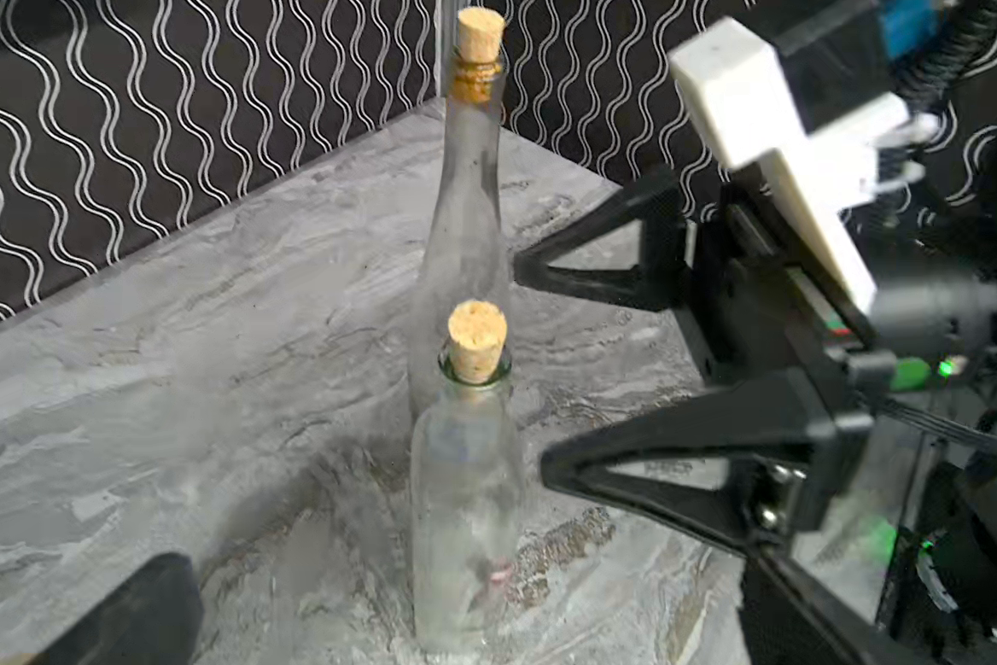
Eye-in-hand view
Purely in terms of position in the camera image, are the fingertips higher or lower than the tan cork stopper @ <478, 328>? Lower.
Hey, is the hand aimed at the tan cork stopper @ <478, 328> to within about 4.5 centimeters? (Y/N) Y.
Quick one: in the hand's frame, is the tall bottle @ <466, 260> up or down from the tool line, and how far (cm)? Down by 6 centimeters.
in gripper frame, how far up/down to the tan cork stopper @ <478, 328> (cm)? Down by 3 centimeters.
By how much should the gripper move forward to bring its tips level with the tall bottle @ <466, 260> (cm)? 24 centimeters.
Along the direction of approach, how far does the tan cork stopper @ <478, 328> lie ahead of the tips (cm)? 12 centimeters.
